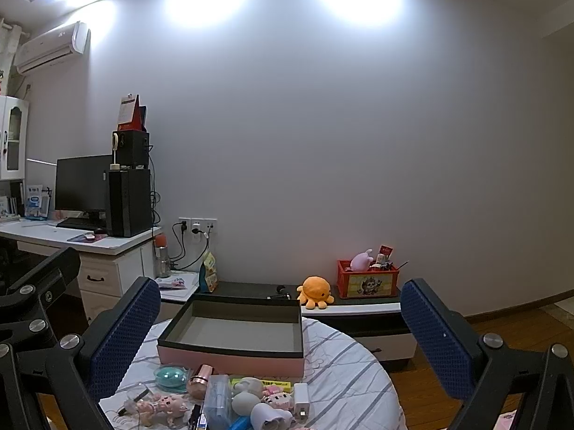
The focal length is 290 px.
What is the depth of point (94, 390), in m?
0.056
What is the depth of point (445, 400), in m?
0.968
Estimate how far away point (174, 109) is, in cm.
165.2
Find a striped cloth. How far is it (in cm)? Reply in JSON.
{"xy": [355, 408], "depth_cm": 35.8}
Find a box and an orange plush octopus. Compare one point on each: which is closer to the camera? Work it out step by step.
Box: at (246, 336), depth ≈ 59.5 cm
Orange plush octopus: at (313, 290), depth ≈ 139.4 cm
Compare the depths: 59.5 < 139.4
Closer to the camera: box
